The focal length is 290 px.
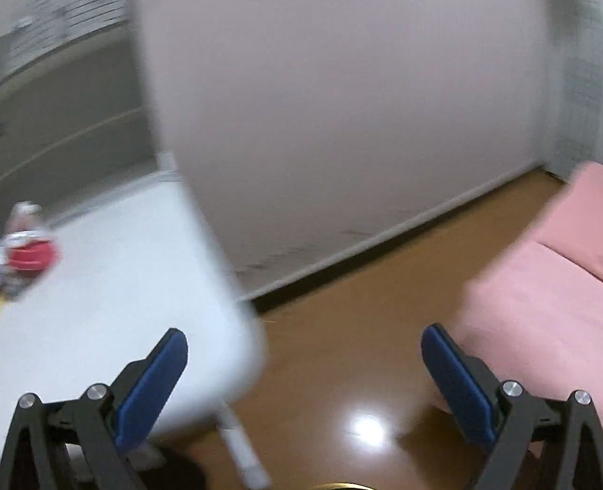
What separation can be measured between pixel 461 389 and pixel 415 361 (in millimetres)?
853

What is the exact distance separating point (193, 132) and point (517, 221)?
1636mm

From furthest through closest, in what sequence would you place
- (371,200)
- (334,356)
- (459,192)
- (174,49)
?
(459,192) → (371,200) → (334,356) → (174,49)

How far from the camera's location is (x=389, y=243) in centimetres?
121.2

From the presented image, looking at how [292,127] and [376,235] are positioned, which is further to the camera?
[376,235]

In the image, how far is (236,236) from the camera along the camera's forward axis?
2.726 ft

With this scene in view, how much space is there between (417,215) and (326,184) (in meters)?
0.530

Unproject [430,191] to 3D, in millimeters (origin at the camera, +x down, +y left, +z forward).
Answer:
(-236, -561, 1154)

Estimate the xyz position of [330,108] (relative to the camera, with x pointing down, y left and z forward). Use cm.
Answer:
(-38.8, -8.2, 75.2)

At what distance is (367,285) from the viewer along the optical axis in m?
1.069

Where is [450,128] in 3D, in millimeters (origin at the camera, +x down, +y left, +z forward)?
(-488, -618, 1019)

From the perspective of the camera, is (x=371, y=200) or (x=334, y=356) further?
(x=371, y=200)

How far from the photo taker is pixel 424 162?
1047 mm

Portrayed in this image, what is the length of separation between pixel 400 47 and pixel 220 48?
22.42 inches

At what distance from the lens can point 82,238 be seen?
326 mm

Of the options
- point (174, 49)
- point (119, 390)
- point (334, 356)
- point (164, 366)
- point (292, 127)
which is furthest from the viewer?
point (334, 356)

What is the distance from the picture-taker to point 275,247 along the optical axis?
3.028 feet

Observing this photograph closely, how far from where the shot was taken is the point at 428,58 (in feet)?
2.597

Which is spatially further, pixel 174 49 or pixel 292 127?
pixel 292 127

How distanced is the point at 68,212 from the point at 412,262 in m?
1.167

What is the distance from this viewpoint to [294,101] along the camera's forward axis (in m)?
0.696

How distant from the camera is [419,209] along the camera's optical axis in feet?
3.868

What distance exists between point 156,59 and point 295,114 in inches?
15.35
